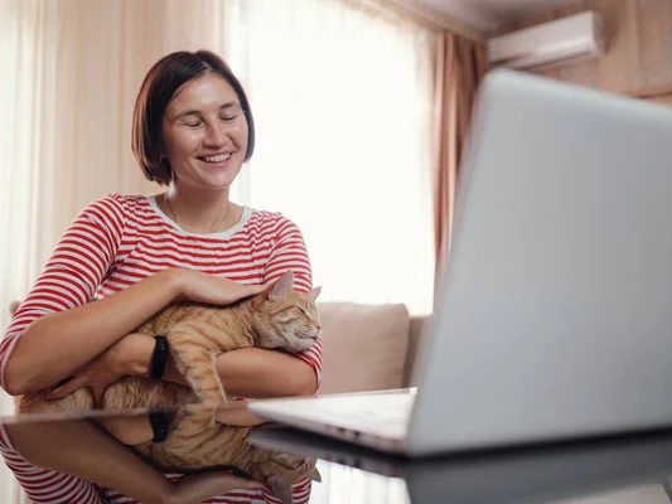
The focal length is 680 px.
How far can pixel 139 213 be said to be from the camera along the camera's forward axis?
129cm

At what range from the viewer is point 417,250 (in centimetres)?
367

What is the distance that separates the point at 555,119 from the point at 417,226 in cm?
332

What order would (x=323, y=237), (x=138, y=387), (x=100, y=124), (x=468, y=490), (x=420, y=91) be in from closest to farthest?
(x=468, y=490)
(x=138, y=387)
(x=100, y=124)
(x=323, y=237)
(x=420, y=91)

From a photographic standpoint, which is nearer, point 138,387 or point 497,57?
point 138,387

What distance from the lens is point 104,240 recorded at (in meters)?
1.20

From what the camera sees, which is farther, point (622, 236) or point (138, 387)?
point (138, 387)

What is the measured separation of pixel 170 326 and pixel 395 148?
8.63 feet

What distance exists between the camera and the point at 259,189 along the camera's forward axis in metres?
2.93

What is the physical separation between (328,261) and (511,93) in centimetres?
281

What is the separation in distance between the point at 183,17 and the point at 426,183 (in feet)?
5.35

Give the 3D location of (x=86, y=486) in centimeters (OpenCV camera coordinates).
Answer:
(-14, 13, 38)

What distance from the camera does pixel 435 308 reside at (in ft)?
1.27

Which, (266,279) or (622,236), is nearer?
(622,236)

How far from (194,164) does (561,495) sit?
43.2 inches

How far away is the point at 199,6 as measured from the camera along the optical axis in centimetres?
273

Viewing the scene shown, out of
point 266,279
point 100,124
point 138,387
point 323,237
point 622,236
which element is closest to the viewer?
point 622,236

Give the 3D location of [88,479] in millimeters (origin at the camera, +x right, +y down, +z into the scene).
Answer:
(-142, 130, 391)

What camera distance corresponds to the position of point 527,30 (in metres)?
3.86

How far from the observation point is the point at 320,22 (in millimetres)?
3240

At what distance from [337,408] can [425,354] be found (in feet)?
0.70

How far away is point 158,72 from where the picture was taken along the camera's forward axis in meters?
1.32

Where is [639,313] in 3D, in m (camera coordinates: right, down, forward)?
(0.21, 0.04, 0.47)
